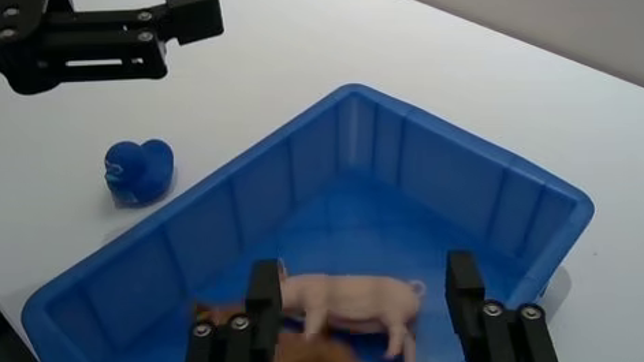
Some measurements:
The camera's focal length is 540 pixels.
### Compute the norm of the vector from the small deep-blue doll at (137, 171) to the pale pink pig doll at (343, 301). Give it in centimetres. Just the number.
17.3

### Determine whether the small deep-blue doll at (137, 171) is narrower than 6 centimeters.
Yes

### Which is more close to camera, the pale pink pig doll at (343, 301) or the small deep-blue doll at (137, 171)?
pale pink pig doll

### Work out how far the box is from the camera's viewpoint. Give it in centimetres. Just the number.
33.1

